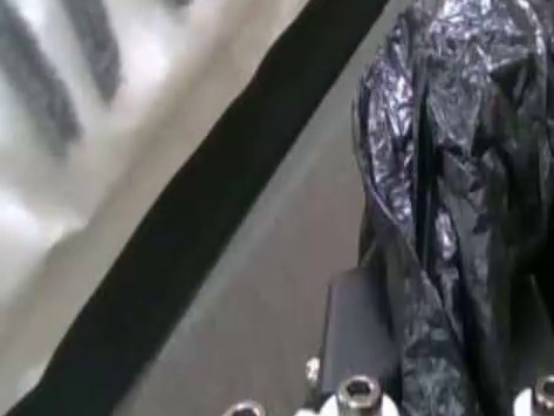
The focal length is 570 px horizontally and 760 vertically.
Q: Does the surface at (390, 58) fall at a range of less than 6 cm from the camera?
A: no
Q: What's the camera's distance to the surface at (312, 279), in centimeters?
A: 58.0
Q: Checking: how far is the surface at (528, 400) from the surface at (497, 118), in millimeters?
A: 39
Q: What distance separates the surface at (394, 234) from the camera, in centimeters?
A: 10.6
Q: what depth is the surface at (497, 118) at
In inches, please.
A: 4.0
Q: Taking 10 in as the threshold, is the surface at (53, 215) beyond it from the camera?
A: yes
